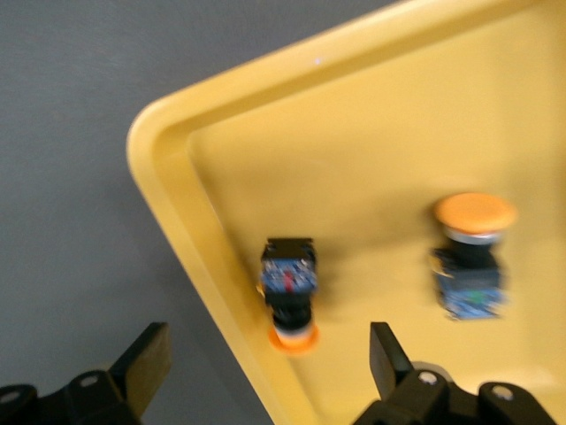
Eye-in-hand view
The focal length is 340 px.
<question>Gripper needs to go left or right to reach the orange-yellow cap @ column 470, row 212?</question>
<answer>right</answer>
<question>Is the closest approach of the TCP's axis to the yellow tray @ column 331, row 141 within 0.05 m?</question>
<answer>No</answer>
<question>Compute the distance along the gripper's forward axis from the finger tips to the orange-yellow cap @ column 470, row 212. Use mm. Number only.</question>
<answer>41</answer>
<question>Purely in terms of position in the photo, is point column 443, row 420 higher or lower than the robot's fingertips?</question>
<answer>Lower</answer>
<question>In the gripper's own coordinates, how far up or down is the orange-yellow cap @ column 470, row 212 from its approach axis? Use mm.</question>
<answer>up: 56</answer>
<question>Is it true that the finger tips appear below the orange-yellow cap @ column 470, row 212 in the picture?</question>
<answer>Yes</answer>
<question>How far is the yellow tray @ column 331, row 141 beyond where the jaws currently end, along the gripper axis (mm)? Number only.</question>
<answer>59</answer>
